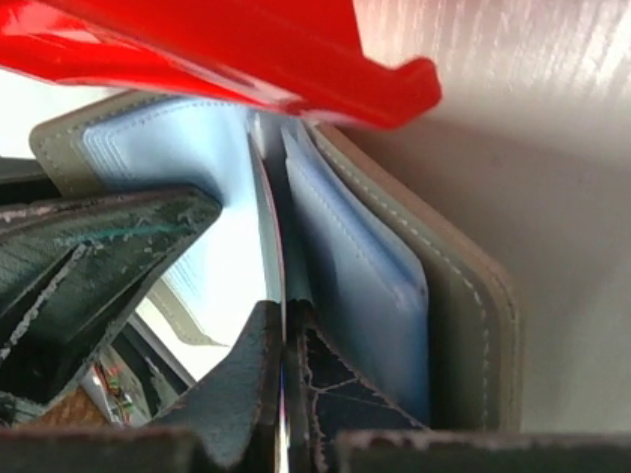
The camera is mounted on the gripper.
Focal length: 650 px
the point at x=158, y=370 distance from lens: 37.3 centimetres
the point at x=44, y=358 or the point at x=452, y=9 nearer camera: the point at x=452, y=9
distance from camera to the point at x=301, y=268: 14.6 centimetres
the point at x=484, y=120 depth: 10.4 centimetres
